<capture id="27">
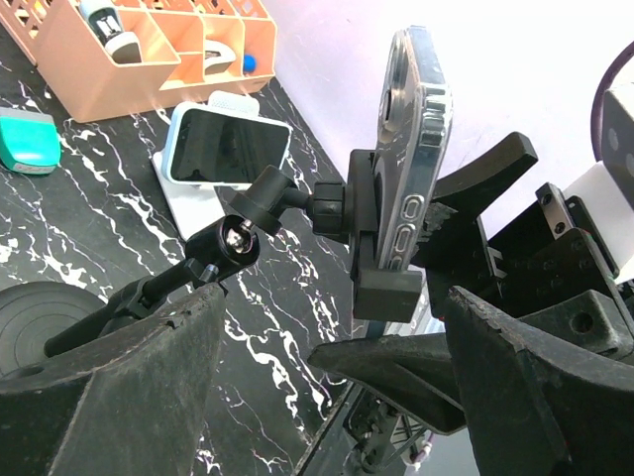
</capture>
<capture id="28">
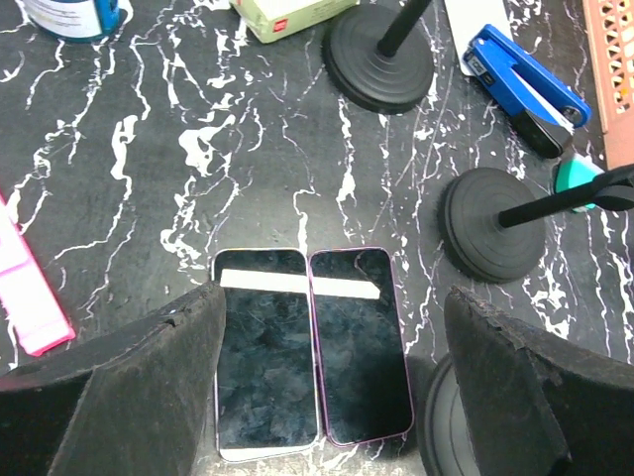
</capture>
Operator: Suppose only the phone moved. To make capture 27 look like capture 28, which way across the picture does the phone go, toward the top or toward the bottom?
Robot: Toward the bottom.
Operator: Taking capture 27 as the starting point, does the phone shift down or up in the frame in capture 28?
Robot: Down.
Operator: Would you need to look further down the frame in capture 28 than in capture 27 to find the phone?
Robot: Yes.
